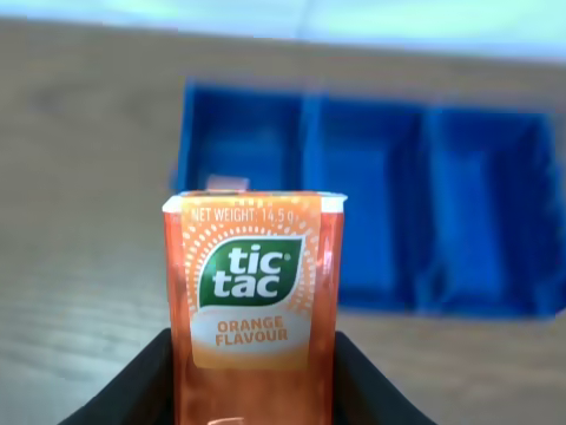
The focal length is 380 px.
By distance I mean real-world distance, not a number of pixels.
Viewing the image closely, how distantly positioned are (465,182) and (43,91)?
420 mm

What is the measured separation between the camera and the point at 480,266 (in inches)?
14.35

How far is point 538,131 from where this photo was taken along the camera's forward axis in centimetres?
32.6

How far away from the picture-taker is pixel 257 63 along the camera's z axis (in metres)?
0.397

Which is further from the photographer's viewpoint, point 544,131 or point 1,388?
point 544,131

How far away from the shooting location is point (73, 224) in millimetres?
316

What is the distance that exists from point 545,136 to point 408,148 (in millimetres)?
101

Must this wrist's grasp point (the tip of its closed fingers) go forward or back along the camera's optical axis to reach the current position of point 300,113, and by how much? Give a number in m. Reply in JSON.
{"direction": "forward", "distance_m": 0.208}

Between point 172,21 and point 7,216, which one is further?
point 172,21

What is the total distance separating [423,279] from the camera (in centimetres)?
30.1

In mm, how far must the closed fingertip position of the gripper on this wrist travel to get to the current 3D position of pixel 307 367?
23

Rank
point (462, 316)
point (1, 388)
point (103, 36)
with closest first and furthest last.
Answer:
point (1, 388) < point (462, 316) < point (103, 36)

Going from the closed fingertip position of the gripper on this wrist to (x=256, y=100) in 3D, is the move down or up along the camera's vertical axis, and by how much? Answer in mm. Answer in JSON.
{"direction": "up", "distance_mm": 122}

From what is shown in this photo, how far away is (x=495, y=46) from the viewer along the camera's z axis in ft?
1.386

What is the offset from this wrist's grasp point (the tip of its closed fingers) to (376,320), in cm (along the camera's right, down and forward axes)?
(8.9, 5.7, 24.2)

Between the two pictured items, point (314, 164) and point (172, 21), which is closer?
point (314, 164)

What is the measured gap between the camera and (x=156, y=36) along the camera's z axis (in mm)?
386

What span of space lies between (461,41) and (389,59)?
0.073 metres

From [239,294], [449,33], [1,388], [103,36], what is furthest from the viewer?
[449,33]

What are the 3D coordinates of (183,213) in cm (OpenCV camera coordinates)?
(-2.0, 0.0, 7.4)

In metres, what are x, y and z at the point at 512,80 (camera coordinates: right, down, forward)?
(0.249, -0.144, 0.442)

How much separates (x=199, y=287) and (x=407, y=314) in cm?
30.5

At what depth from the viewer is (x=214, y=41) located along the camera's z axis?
395 millimetres

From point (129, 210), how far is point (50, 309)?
0.103m

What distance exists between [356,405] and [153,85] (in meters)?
0.370

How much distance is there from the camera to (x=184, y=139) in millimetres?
271

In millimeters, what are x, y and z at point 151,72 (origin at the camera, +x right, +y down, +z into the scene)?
(-133, -141, 373)
